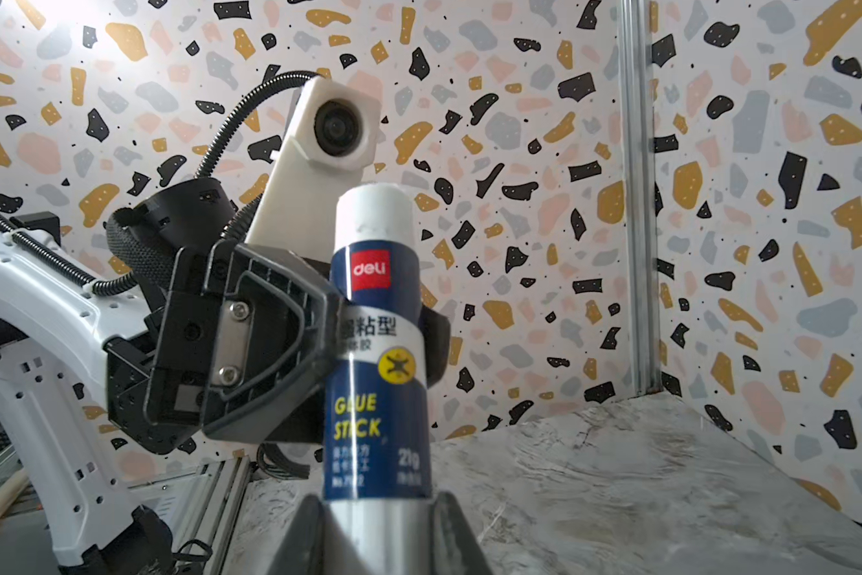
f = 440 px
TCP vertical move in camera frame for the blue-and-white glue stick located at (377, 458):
up
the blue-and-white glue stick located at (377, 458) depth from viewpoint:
90 mm
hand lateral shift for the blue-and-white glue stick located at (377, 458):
1 mm right
